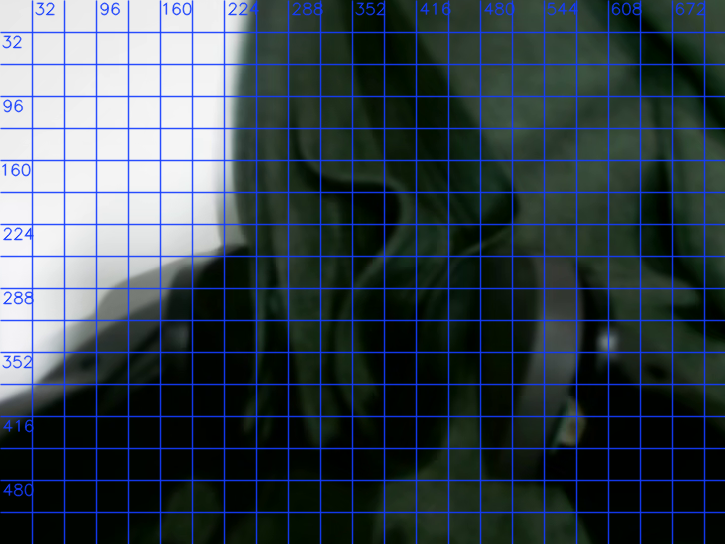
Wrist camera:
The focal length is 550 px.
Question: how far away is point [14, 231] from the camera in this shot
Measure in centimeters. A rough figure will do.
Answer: 10 centimetres.

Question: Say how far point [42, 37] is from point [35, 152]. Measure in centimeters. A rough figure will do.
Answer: 2 centimetres.

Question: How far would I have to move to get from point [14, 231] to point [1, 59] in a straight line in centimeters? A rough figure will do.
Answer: 3 centimetres.

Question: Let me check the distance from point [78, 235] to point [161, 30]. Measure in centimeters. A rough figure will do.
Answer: 4 centimetres.

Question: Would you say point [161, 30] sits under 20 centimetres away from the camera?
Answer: Yes.

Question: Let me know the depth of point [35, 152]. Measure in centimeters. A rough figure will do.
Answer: 10 centimetres.

